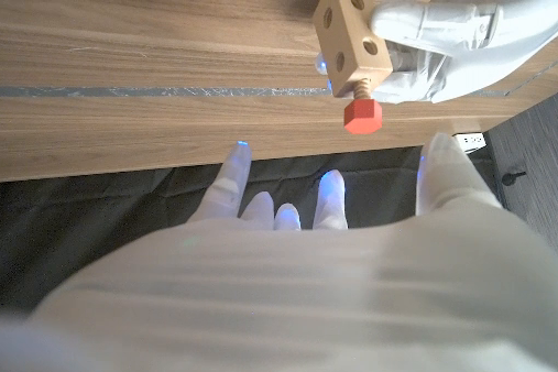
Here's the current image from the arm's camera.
Give me the width of the red-headed screw, please. Somewhere near 21 millimetres.
